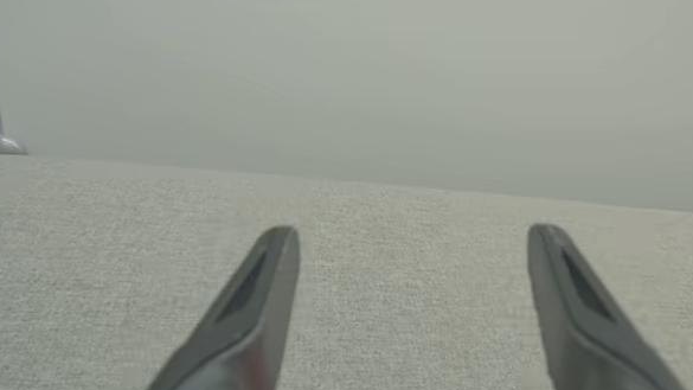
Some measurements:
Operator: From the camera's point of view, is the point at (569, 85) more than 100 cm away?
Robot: no
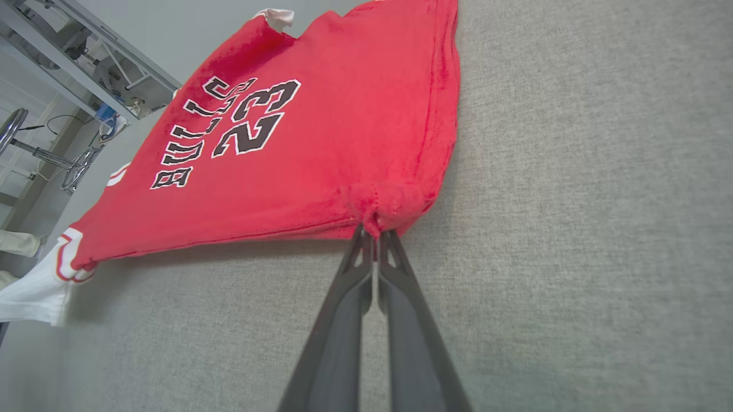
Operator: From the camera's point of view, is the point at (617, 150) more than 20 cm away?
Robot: no
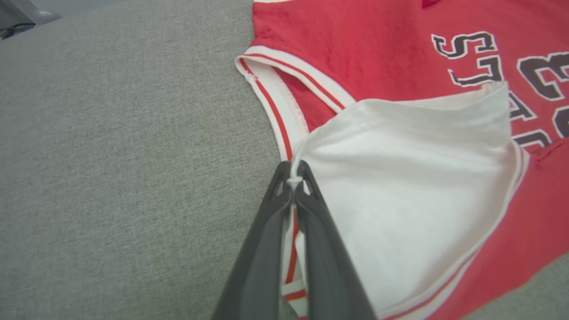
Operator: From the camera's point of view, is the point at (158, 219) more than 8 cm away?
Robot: yes
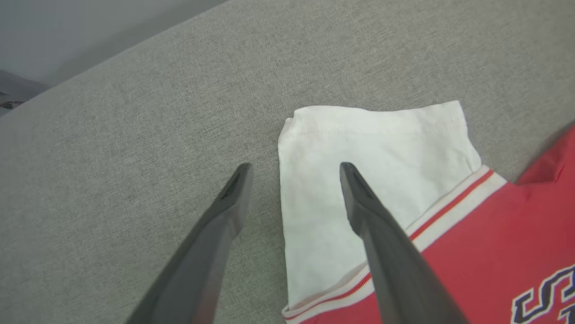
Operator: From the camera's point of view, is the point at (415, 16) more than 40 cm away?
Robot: no
